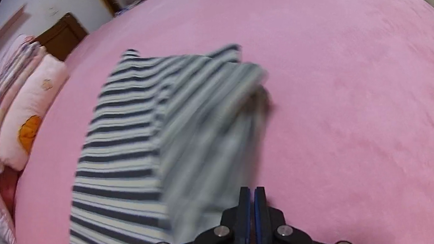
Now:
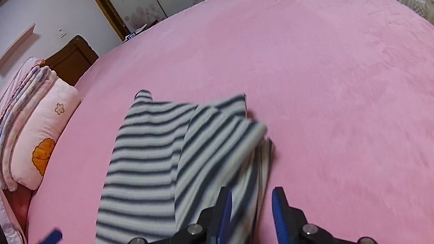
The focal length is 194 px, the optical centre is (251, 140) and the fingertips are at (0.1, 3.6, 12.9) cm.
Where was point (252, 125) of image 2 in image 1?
[250, 68]
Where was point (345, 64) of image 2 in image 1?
[345, 27]
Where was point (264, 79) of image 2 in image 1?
[261, 37]
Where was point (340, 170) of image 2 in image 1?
[344, 122]
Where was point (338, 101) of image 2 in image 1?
[338, 58]
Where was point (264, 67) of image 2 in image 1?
[260, 28]
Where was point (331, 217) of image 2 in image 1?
[336, 172]
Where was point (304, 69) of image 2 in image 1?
[302, 30]
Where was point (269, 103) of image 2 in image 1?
[265, 58]
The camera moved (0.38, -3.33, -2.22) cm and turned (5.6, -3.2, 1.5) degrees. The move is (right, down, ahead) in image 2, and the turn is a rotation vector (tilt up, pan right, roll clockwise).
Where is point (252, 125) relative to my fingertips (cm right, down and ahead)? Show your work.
Same point in image 1: (250, 68)
Lens distortion: too large to triangulate
Estimated depth ≈ 20.4 cm
Right of the camera = (x - centre x) · depth / focal length = (252 - 251) · 20.4 / 194 = 0.1 cm
Down from the camera = (y - centre y) · depth / focal length = (125 - 140) · 20.4 / 194 = -1.6 cm
From the fingertips = (right, down, depth) - fingertips = (0.1, -1.6, 20.4) - (0.1, 3.6, 12.9) = (0.0, -5.2, 7.5) cm
Between the fingers? no
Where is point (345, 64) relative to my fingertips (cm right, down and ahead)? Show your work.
Same point in image 1: (345, 27)
Lens distortion: too large to triangulate
Estimated depth ≈ 26.6 cm
Right of the camera ≈ 15.0 cm
Down from the camera ≈ -12.3 cm
From the fingertips = (right, down, depth) - fingertips = (15.0, -12.3, 26.6) - (0.1, 3.6, 12.9) = (14.9, -15.9, 13.7) cm
Between the fingers? no
